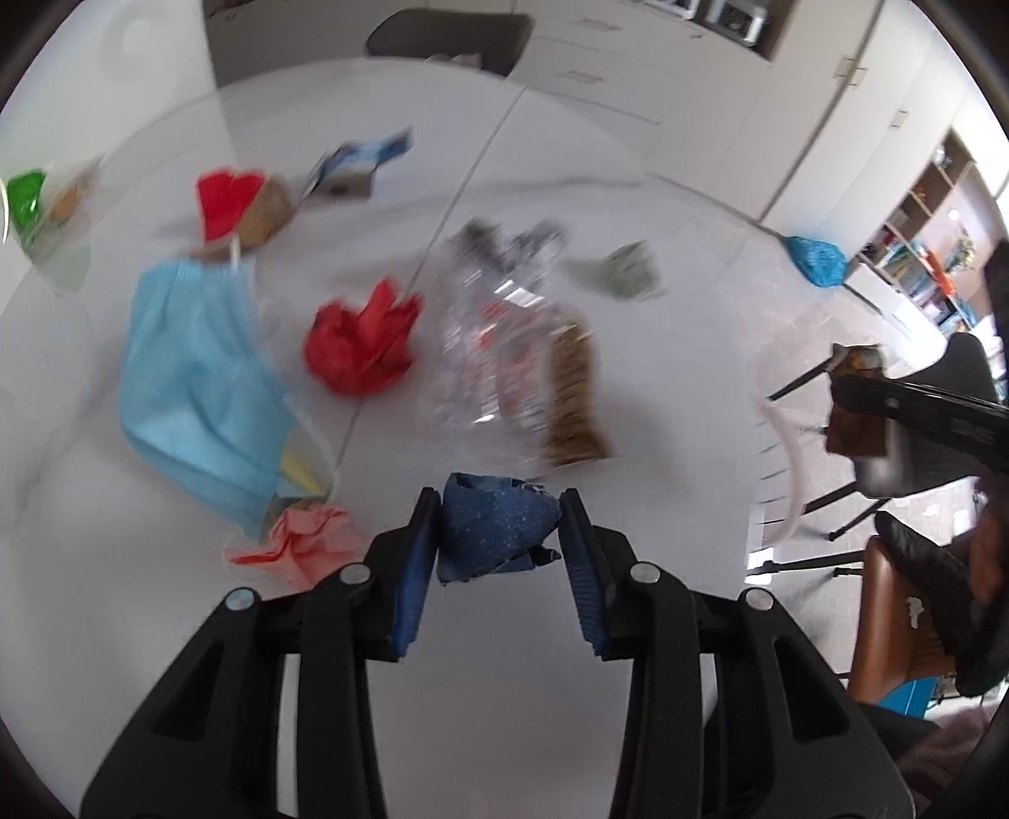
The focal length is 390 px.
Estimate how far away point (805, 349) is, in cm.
136.3
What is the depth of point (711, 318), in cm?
26.0
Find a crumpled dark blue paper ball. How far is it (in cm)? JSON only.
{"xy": [495, 525], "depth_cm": 10.0}
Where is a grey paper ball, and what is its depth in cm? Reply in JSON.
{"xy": [631, 270], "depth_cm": 23.7}
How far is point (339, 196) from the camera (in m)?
0.27
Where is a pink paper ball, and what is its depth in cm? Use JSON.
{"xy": [303, 544], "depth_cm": 14.9}
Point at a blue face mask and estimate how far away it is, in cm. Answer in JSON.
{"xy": [196, 385], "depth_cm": 11.6}
